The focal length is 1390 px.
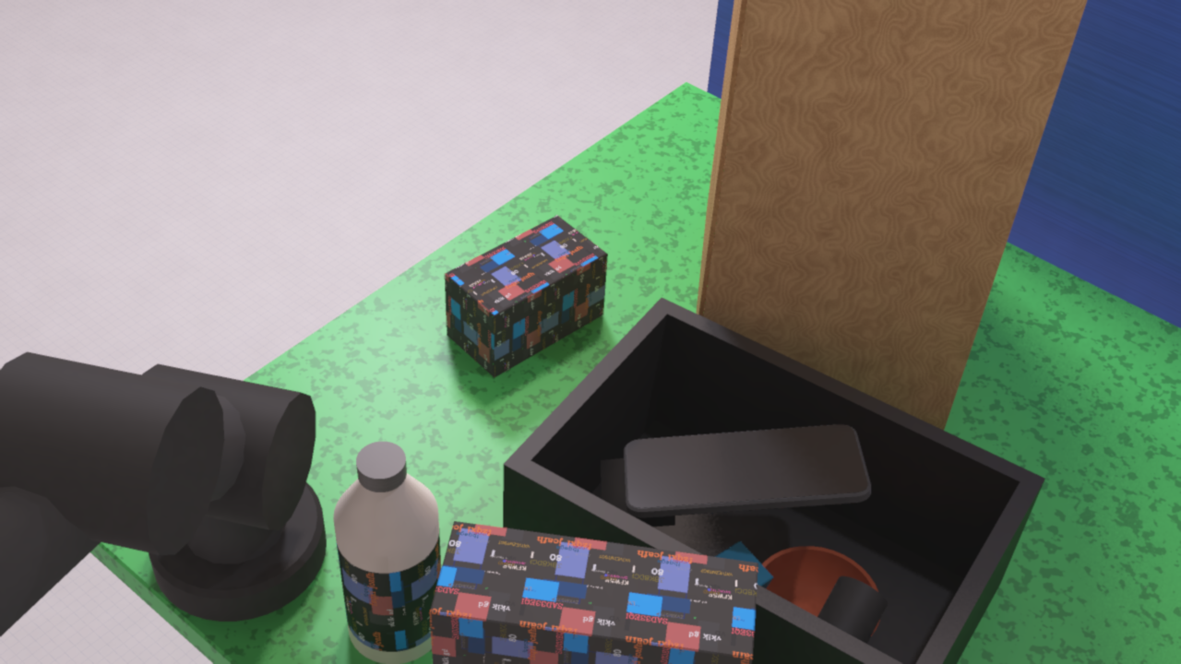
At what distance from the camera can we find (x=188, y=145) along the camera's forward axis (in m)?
2.521

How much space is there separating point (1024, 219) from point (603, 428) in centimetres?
55.2

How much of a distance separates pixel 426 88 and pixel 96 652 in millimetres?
1313

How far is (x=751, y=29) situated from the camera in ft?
2.872

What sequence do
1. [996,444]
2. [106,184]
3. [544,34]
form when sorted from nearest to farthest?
[996,444]
[106,184]
[544,34]

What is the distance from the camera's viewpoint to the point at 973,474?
940 mm

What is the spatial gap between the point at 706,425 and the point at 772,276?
0.134 meters

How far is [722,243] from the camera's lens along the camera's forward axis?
3.278 ft

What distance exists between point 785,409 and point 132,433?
0.482 meters

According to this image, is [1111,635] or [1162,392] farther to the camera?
[1162,392]

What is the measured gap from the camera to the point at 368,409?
3.613ft

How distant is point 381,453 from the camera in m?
0.843

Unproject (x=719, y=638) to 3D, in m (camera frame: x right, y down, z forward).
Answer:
(0.067, 0.160, 0.722)

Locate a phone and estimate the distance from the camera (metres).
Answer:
(745,471), 0.929 metres

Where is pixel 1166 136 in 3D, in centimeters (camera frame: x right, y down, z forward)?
(49.5, -16.9, 119.2)

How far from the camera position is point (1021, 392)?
1148 mm

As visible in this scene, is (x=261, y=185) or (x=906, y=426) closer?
(x=906, y=426)

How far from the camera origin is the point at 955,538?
98.6cm
